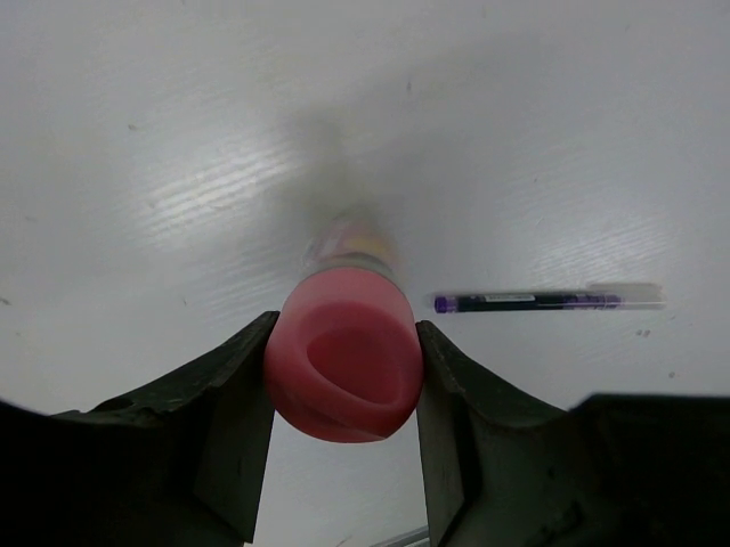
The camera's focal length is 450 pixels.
Estimate the distance from the camera to the point at (308, 418). I need it in meters.
0.113

Identify whichever of the point at (274, 318) and the point at (621, 274) lies farther from the camera.
point at (621, 274)

Which is further into the scene, the point at (703, 75) or the point at (657, 378)?
point at (657, 378)

What's the range from the camera to the point at (347, 501), in meters?
0.294

What's the distance to the point at (111, 177) from the camera position, in meters?
0.225

Can you estimate how far the point at (621, 274) is from the point at (703, 75), in meters?
0.116

